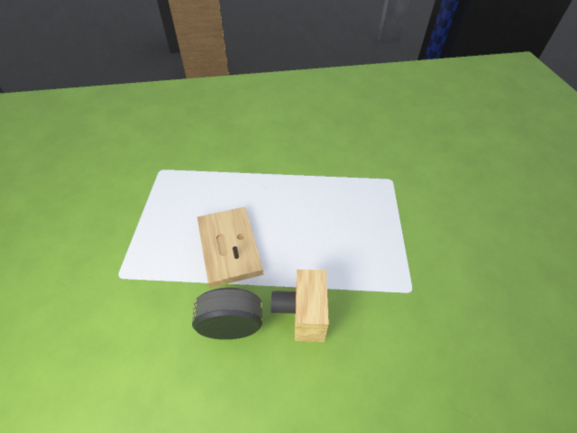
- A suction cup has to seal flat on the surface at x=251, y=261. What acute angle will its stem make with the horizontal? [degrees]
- 90 degrees
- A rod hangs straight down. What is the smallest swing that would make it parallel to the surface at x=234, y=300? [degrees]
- 73 degrees
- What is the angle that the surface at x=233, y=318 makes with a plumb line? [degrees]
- 2 degrees
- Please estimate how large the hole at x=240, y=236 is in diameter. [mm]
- 12 mm
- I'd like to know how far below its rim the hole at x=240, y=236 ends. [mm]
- 6 mm
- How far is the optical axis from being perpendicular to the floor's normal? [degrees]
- 51 degrees
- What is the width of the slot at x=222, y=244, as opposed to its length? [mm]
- 13 mm
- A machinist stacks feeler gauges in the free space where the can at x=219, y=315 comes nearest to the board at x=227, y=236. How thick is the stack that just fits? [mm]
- 43 mm
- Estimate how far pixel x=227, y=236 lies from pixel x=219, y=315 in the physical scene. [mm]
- 169 mm
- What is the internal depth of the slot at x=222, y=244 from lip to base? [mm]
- 5 mm
